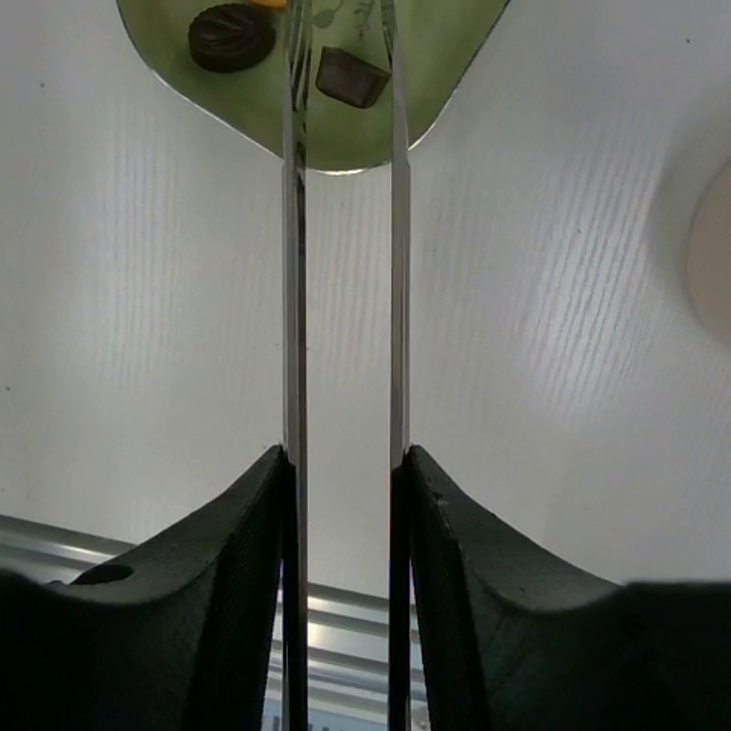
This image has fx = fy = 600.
### If the gripper stays put, does the light-green dish near x=442, y=31 need to shift left to align with it?
yes

### As the camera sees it, how much left or right, up or down, and forward or back does the dark brown chunk near x=347, y=79 need to travel to get to the light-green dish near x=442, y=31? Report lengths in centimetres. No need to be exact.
4cm to the right, 2cm up and 0cm forward

